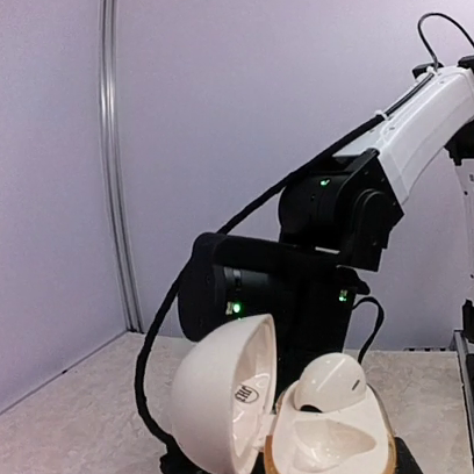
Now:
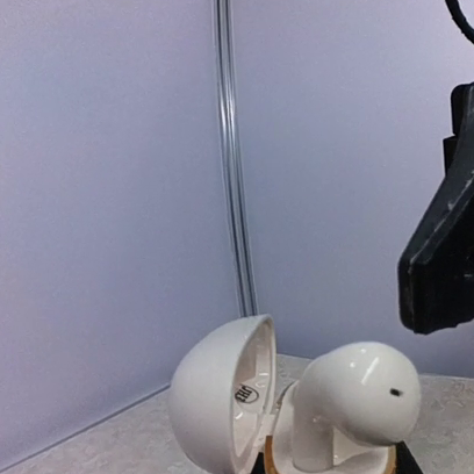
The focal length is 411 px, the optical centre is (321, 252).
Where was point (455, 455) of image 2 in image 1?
hidden
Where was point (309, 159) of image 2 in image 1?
[185, 144]
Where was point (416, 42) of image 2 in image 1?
[293, 32]
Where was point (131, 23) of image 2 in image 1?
[21, 8]
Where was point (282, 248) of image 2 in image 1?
[159, 231]
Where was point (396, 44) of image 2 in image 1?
[273, 33]
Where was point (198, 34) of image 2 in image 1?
[83, 19]
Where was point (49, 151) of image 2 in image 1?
out of view
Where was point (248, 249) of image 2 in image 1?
[126, 234]
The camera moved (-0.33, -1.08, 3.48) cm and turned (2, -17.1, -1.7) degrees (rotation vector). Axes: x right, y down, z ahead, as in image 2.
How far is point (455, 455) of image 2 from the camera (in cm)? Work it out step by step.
Match in image 1: hidden, so can't triangulate
Estimated depth ~ 45.8 cm
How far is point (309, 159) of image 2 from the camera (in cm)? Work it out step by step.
Match in image 1: (185, 144)
Lens distortion: too large to triangulate
Estimated depth ~ 83.0 cm
